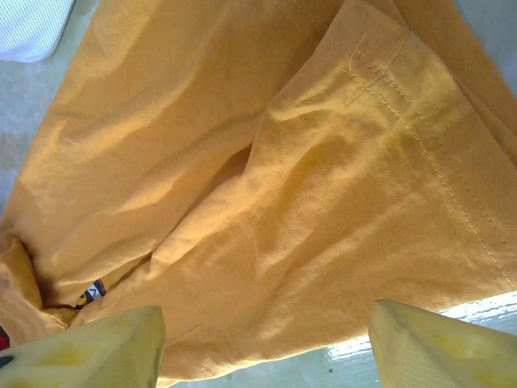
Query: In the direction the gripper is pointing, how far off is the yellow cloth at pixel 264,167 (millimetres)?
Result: About 72 mm.
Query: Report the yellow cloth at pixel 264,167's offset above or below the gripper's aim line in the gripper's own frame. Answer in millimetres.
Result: 21 mm up.
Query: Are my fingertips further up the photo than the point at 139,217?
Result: Nope.
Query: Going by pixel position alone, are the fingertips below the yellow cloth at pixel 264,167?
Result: Yep.
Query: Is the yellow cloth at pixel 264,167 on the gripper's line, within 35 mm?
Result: Yep.
